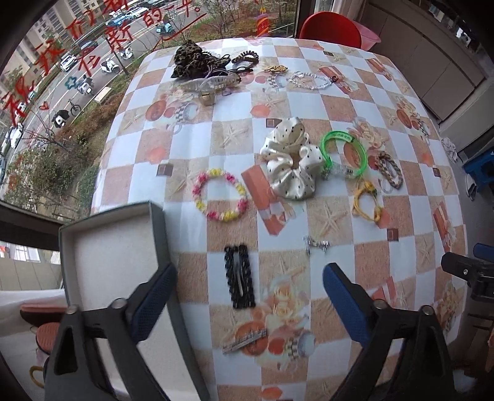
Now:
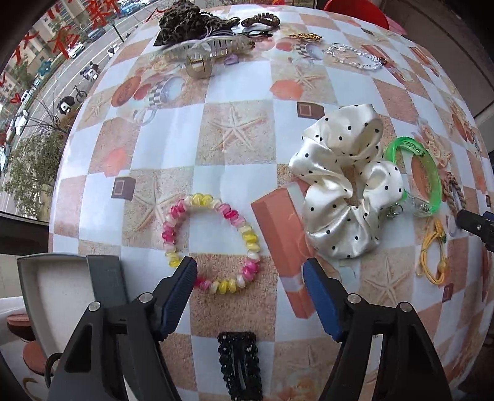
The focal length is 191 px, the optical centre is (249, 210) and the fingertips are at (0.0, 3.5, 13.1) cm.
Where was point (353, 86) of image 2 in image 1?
[304, 103]
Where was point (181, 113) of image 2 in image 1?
[198, 127]
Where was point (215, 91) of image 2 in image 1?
[218, 113]
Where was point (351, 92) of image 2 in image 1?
[302, 107]
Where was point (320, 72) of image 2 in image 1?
[282, 97]
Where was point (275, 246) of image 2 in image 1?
[254, 193]
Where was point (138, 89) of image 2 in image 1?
[165, 110]
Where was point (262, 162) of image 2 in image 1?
[246, 153]
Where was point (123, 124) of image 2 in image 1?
[159, 133]
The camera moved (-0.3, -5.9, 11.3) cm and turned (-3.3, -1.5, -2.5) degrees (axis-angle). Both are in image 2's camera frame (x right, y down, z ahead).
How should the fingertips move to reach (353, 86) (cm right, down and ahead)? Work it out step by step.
Same point in image 1: (304, 103)
Lens distortion: too large to triangulate
Estimated depth ≈ 15.1 cm
Right of the camera ≈ 11.3 cm
Down from the camera ≈ -13.5 cm
From the fingertips = (right, down, depth) − fingertips = (11.3, -13.5, 15.1) − (0.0, 3.5, 13.1) = (11.3, -17.0, 2.0) cm
Between the fingers? no
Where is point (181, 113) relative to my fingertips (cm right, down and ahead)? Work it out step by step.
Same point in image 1: (198, 127)
Lens distortion: too large to triangulate
Estimated depth ≈ 15.1 cm
Right of the camera ≈ -6.2 cm
Down from the camera ≈ -8.9 cm
From the fingertips = (right, down, depth) − fingertips = (-6.2, -8.9, 15.1) − (0.0, 3.5, 13.1) = (-6.2, -12.4, 2.0) cm
Between the fingers? no
